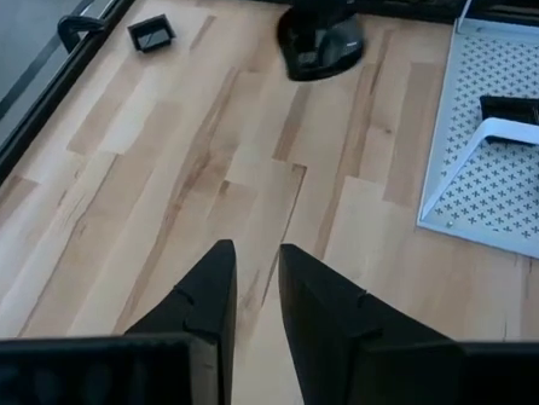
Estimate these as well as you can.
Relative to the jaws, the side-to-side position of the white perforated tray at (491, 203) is 263 millimetres right.
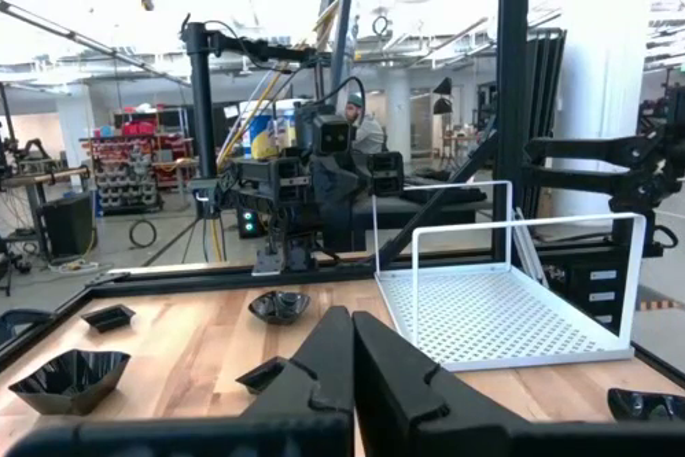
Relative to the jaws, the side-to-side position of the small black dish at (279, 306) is 56 millimetres left.
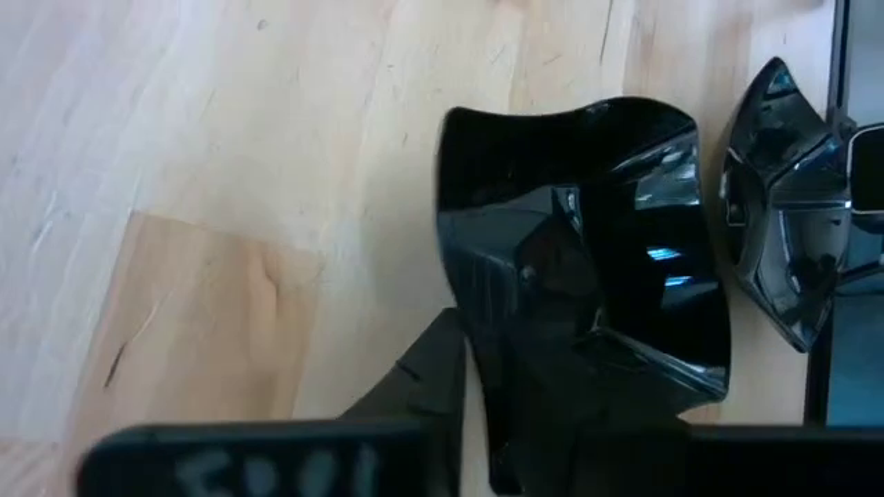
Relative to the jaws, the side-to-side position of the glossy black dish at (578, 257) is 23 millimetres right.
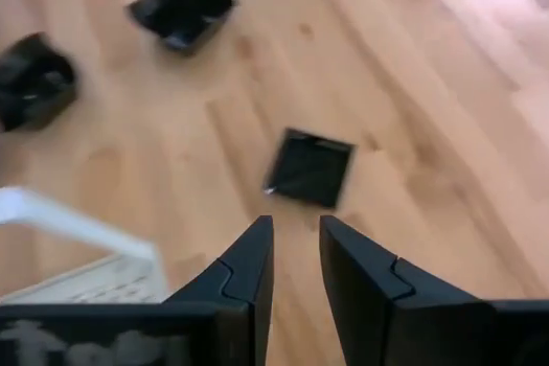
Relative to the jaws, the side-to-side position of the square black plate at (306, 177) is 18 millimetres right.
